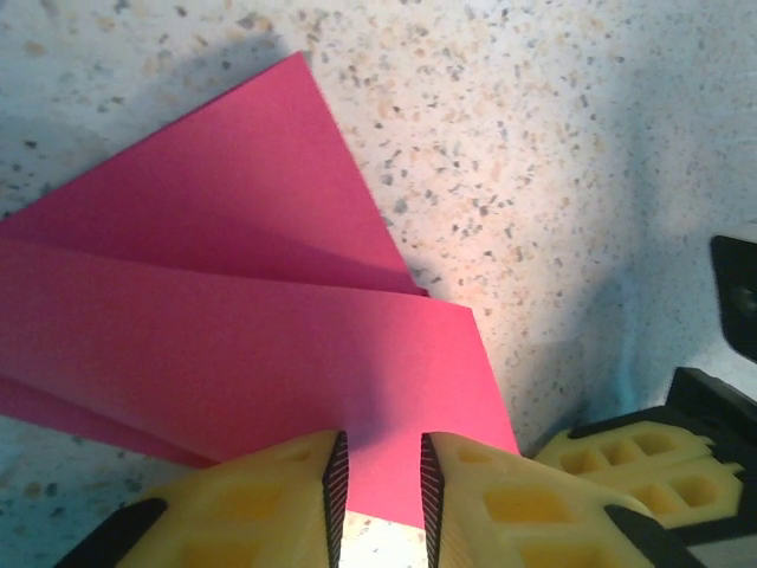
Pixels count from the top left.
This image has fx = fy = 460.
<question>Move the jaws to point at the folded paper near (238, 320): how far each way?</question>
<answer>Left: 2.5 centimeters and up: 3.1 centimeters.</answer>
